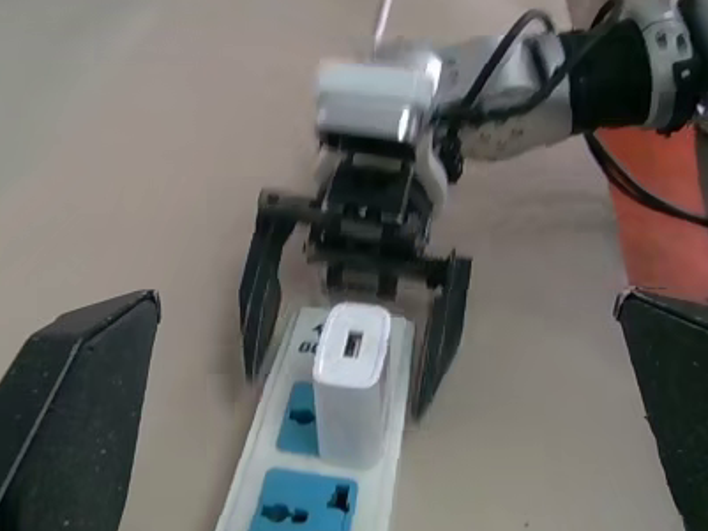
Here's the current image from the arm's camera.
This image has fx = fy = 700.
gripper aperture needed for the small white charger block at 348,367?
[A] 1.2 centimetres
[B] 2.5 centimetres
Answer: [B]
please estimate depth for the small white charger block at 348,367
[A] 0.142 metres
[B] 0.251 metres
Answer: [B]
